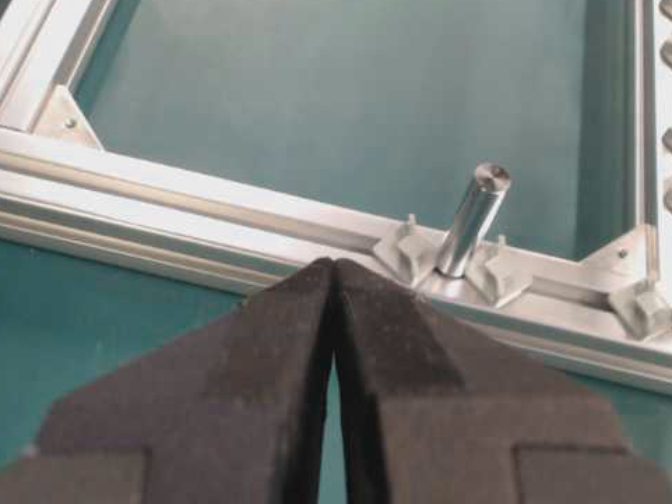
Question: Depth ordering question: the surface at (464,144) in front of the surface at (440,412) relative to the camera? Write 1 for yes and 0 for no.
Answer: 0

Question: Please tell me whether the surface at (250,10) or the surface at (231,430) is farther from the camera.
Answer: Comparing the surface at (231,430) and the surface at (250,10), the more distant object is the surface at (250,10).

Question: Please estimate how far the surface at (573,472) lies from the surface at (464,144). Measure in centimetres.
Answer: The surface at (464,144) lies at a distance from the surface at (573,472) of about 33.1 centimetres.

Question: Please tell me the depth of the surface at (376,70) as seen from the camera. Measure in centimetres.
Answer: The surface at (376,70) appears at a camera distance of 41.0 centimetres.

